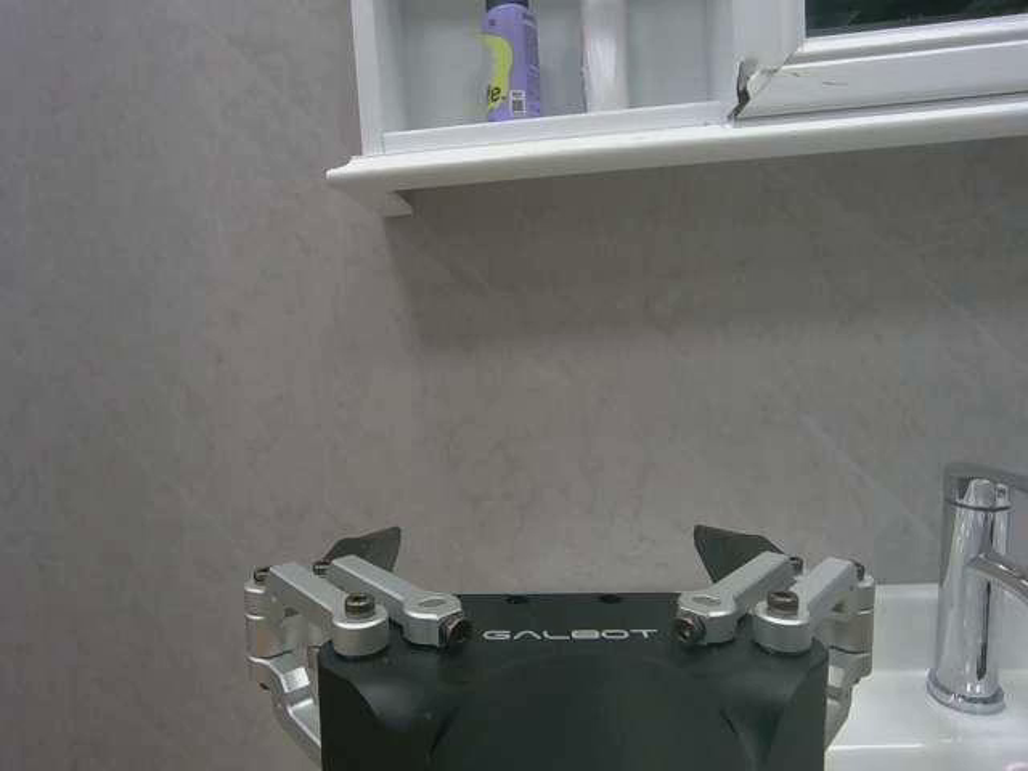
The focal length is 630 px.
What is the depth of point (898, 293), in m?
0.547
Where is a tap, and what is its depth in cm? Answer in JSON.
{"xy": [980, 569], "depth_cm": 47.2}
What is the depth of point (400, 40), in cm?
54.9
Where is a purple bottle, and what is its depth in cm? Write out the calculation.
Position in the image: (508, 28)
Edge pixels: (491, 61), (538, 59)
Size in the image = sqrt((538 - 491)**2 + (61 - 59)**2) = 47 px
True size ~ 3.7 cm
Distance = focal length * true size / size in the image = 630 * 3.7 / 47 = 49.6 cm
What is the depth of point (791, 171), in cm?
54.7
